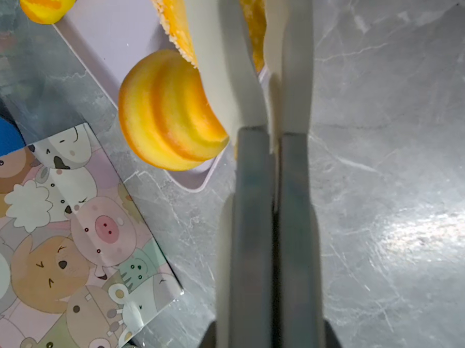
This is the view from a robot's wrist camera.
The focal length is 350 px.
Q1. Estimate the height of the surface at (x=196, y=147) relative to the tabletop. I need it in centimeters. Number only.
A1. 4.0

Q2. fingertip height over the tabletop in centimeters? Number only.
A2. 10.1

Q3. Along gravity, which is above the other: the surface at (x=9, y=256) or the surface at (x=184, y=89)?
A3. surface at (x=9, y=256)

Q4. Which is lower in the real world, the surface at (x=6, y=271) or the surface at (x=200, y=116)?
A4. surface at (x=200, y=116)

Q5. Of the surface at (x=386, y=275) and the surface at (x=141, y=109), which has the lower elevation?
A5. surface at (x=386, y=275)

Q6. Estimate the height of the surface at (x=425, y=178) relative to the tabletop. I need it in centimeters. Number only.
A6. 0.0

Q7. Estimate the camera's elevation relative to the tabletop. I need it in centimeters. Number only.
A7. 14.5

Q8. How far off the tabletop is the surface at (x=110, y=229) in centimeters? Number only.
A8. 3.5

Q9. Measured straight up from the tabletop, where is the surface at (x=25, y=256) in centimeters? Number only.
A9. 10.7

